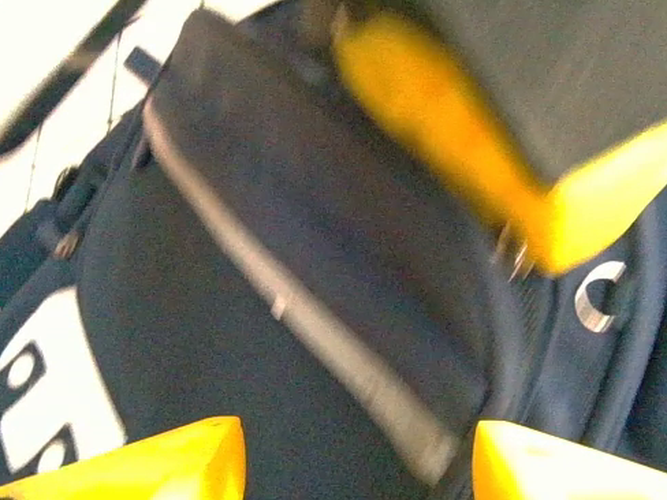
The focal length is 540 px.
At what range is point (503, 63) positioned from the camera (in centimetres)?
7.0

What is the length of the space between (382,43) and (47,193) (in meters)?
0.442

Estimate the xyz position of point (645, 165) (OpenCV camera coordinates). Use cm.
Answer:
(4.9, -1.3, 8.3)

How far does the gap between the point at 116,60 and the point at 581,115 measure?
1.564 feet

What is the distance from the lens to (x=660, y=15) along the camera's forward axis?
0.074 m

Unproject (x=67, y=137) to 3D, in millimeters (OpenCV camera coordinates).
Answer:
(-229, -97, 470)

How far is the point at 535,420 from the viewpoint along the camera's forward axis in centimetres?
14.7

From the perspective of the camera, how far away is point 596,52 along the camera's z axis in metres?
0.073

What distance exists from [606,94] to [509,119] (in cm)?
1.5

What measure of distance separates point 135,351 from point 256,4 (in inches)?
10.87

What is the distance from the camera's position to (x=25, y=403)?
9.98 inches

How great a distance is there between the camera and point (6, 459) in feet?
0.807

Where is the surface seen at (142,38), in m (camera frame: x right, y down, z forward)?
(-0.161, -0.178, 0.460)

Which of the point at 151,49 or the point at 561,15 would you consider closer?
the point at 561,15

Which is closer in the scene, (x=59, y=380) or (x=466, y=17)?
(x=466, y=17)

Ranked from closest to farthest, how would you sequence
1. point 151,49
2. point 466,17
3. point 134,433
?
point 466,17
point 134,433
point 151,49

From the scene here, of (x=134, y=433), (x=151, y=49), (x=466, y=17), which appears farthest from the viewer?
(x=151, y=49)

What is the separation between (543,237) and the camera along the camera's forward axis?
0.094m

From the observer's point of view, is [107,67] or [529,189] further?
[107,67]

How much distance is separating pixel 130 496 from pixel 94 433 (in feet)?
0.572

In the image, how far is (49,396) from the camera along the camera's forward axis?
0.810 feet

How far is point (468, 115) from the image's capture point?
3.29 inches

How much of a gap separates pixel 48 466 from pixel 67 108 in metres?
0.356
